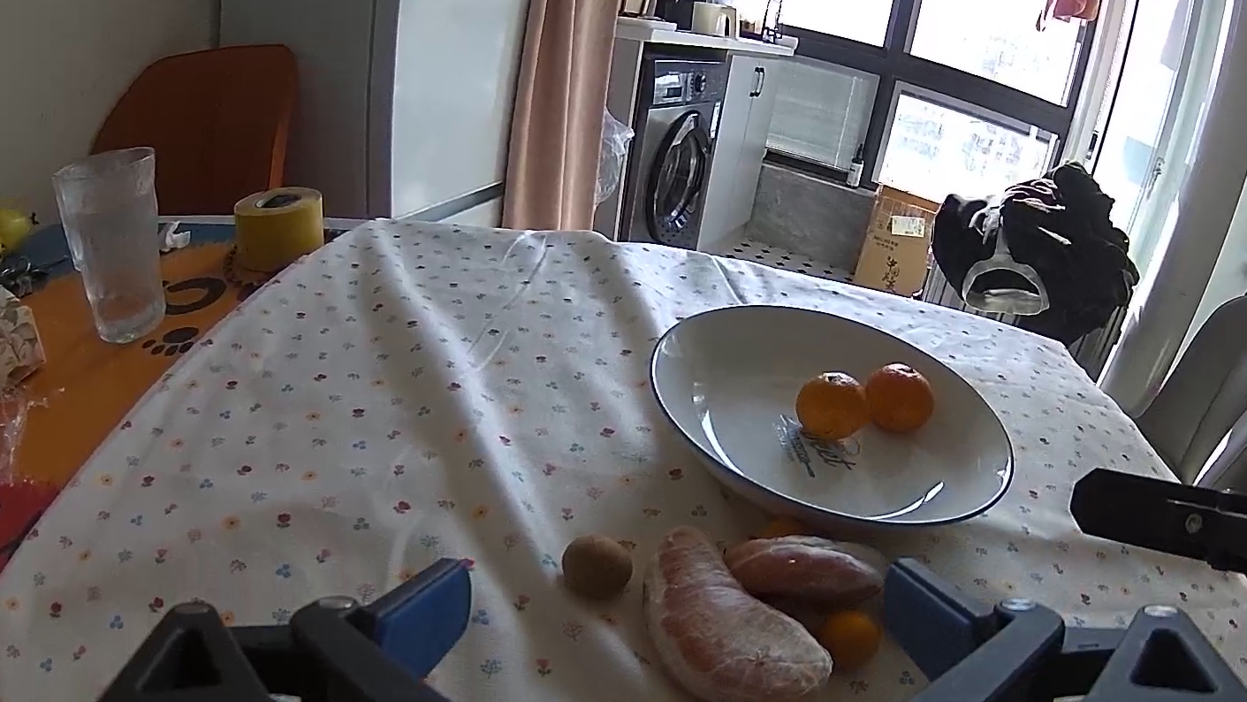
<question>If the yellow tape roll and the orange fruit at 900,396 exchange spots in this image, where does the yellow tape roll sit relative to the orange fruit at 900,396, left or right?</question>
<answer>Right.</answer>
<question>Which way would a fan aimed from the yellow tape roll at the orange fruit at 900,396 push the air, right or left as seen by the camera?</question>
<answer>Right.</answer>
